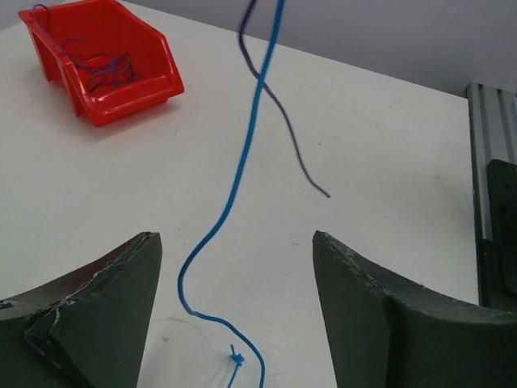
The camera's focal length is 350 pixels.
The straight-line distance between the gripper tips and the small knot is 14.8 centimeters.
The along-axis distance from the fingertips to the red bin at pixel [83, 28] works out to 38.2 centimeters.
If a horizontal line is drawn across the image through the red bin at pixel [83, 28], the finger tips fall below it.
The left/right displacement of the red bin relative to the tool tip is 20.5 centimeters left.
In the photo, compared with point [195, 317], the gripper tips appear higher.
